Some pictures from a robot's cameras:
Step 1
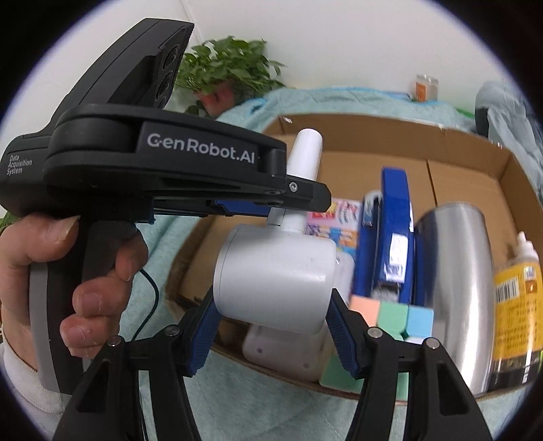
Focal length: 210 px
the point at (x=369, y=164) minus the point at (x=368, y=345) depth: 0.23 m.
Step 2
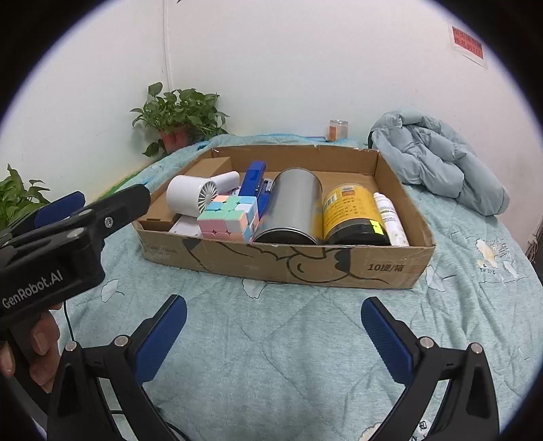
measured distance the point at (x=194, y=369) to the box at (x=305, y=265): 0.16 m.
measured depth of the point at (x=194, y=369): 0.16 m.
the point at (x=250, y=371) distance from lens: 0.16 m.
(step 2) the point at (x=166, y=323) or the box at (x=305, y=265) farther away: The box at (x=305, y=265).
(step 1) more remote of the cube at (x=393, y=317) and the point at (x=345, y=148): The point at (x=345, y=148).
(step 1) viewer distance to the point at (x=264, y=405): 0.14 m.
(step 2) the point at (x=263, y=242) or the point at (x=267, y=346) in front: The point at (x=267, y=346).
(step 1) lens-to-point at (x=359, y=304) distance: 0.10 m.
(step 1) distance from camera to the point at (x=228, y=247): 0.10 m.
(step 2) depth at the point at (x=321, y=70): 0.65 m.
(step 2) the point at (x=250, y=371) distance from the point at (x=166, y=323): 0.12 m.
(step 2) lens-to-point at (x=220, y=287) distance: 0.24 m.
